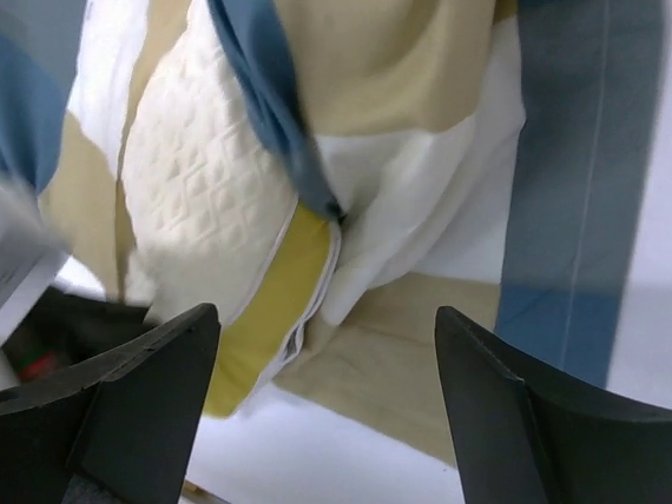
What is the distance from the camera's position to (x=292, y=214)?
0.718 ft

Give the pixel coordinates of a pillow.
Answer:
[198, 201]

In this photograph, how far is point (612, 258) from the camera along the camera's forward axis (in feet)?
0.691

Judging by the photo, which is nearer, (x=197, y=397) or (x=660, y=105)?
(x=197, y=397)

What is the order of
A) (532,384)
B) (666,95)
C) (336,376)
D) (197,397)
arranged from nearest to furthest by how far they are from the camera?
(532,384)
(197,397)
(666,95)
(336,376)

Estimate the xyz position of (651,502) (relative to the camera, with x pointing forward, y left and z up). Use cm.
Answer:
(4.9, -3.4, -2.7)

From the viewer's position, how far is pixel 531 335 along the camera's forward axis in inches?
9.25

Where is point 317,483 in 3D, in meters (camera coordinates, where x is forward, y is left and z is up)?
(0.333, 0.013, -0.168)

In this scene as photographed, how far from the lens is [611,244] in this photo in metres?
0.210

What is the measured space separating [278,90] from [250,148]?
1.14 inches

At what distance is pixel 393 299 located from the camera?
0.916 ft

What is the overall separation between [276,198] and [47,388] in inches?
5.61

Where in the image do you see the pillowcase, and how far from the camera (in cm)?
[427,83], 17.7 cm

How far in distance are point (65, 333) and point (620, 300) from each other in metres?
0.257

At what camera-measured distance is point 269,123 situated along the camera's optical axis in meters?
0.197

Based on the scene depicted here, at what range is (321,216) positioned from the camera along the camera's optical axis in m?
0.224

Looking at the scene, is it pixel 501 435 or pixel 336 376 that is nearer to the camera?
pixel 501 435

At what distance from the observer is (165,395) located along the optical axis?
0.106m

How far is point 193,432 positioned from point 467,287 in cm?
17.1
